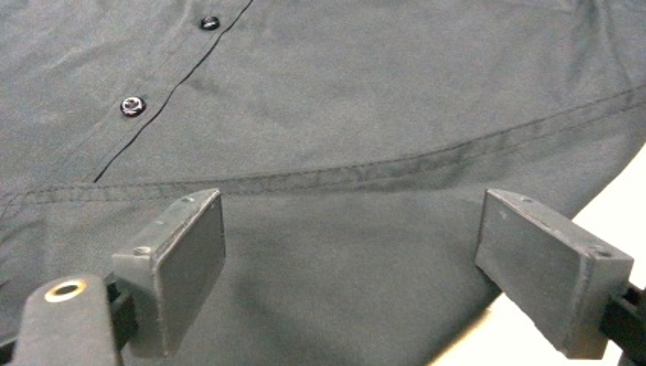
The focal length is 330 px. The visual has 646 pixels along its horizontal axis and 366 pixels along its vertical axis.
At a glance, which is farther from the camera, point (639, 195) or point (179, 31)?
point (179, 31)

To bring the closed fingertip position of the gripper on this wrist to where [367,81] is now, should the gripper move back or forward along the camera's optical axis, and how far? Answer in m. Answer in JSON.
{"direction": "forward", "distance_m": 0.045}

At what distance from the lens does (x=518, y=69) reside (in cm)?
15.1

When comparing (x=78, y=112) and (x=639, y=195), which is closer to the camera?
(x=639, y=195)

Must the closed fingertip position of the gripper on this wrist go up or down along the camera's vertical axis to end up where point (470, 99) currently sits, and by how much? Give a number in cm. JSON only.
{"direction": "up", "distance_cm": 4.3}

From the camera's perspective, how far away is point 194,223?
79 mm

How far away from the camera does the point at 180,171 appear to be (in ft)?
0.460

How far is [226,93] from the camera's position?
0.531 ft

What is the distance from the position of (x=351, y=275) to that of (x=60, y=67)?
0.206 meters

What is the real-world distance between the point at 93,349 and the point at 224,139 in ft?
0.360

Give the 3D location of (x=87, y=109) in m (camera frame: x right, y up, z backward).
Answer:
(-0.119, 0.037, -0.167)

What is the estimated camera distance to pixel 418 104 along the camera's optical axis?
14.7cm

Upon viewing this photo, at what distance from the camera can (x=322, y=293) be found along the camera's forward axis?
0.099m

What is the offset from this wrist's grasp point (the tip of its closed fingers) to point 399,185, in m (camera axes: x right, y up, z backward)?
(0.021, 0.006, -0.016)

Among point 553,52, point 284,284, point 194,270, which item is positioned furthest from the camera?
point 553,52

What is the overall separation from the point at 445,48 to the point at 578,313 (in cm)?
13.7

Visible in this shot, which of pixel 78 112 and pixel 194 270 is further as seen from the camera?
pixel 78 112

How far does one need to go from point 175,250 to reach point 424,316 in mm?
62

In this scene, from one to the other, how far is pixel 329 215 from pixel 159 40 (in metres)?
0.152

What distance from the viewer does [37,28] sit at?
21.3 centimetres

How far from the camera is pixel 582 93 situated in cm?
14.0

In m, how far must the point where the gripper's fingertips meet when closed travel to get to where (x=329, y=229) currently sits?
0.015

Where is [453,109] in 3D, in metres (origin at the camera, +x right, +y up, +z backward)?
(0.057, 0.032, -0.143)

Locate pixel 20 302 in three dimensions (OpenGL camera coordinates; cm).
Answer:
(-8.8, -3.5, -9.7)

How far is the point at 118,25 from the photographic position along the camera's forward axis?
20.4 centimetres

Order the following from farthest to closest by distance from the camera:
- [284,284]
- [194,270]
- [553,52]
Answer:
[553,52] > [284,284] > [194,270]
